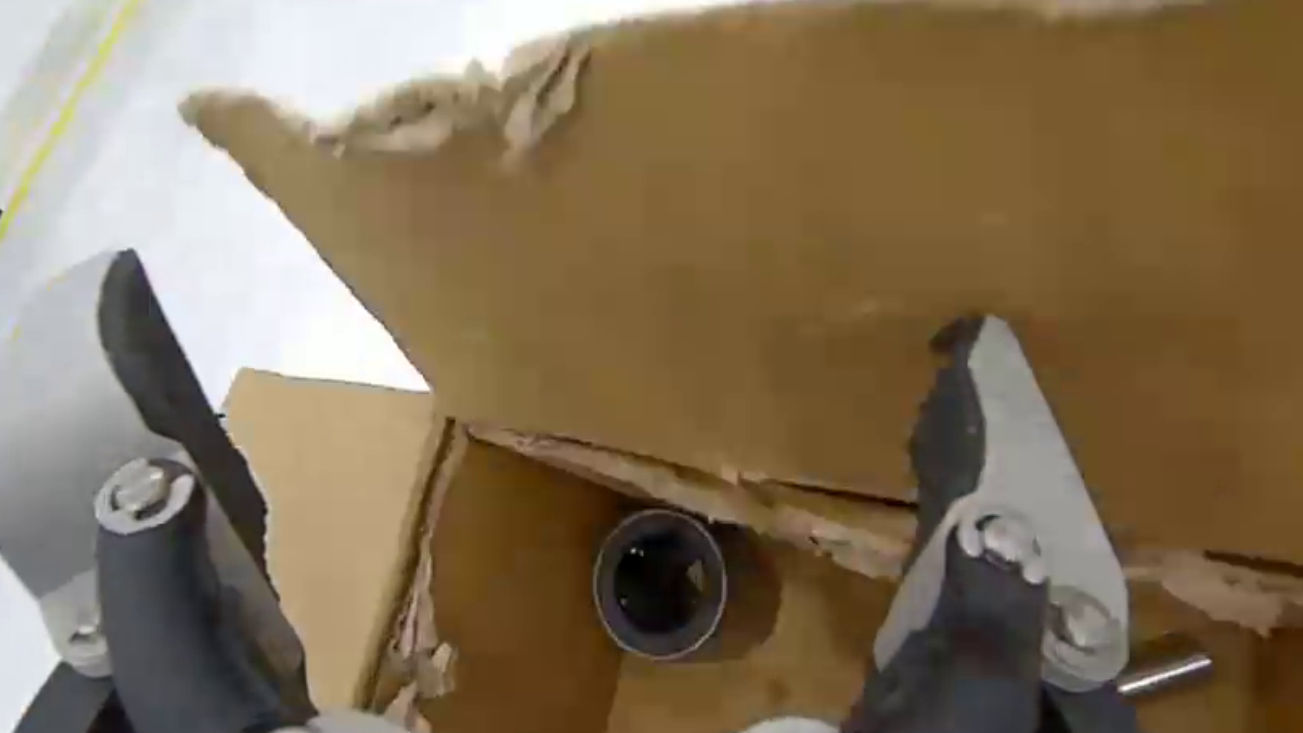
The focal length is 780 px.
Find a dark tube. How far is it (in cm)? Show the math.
Position in the image: (662, 578)
Endpoints: (593, 567), (730, 601)
Span in the image = √((730 − 593)² + (601 − 567)²) = 141 px
Real span ≈ 5.2 cm
Distance from the camera = focal length × real span ÷ span in the image = 780 × 5.2 ÷ 141 = 28.8 cm
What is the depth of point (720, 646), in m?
0.29
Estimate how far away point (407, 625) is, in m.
0.23
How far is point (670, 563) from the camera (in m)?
0.29
